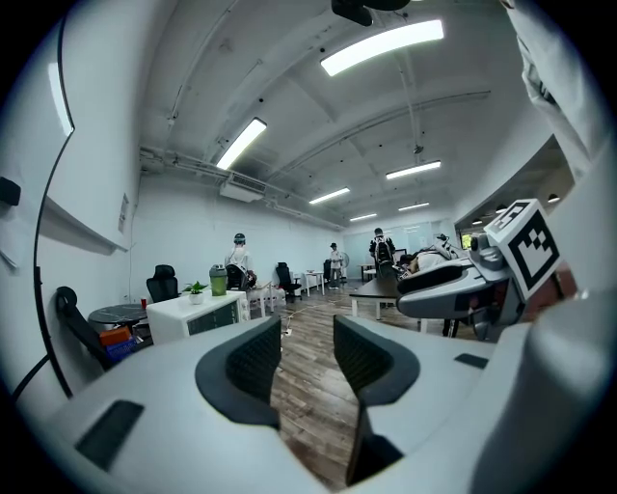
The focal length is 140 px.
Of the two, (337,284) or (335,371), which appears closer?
(335,371)

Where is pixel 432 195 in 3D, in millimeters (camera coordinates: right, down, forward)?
(5366, -2093, 4903)

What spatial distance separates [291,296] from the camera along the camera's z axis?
4399 millimetres

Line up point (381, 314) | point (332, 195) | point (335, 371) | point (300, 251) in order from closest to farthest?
point (335, 371) → point (381, 314) → point (332, 195) → point (300, 251)

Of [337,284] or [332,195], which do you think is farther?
[337,284]

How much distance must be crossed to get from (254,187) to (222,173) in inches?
32.30

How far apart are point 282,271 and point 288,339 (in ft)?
8.454

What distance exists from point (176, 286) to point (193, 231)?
139.9cm

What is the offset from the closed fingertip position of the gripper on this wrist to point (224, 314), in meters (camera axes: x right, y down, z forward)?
(-0.456, 0.326, 0.577)

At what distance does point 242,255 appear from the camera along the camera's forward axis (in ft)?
7.207

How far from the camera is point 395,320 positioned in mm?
2131

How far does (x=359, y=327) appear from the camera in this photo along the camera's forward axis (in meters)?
0.076

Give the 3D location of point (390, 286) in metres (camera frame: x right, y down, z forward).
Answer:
(1.081, 0.535, 1.679)

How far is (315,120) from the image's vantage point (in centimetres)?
202.0

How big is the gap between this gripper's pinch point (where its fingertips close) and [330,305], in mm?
3722

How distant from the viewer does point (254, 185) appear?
3.233m

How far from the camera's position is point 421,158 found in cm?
286.3

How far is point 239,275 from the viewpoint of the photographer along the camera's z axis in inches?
81.62

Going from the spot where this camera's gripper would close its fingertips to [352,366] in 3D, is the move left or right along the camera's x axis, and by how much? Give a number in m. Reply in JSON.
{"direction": "right", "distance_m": 0.020}

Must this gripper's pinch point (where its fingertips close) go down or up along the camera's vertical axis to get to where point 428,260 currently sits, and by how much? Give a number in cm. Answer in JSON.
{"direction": "down", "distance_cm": 9.1}

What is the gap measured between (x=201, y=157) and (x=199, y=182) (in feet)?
2.534

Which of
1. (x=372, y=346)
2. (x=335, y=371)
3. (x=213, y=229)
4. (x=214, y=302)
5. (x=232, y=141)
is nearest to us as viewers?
(x=372, y=346)

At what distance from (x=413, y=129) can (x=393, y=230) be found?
16.015 ft

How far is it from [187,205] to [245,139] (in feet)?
6.952

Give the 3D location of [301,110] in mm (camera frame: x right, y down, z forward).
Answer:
(-82, -2095, 1800)

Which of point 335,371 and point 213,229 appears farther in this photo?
point 213,229

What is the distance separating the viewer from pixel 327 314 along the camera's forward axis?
290.5 centimetres
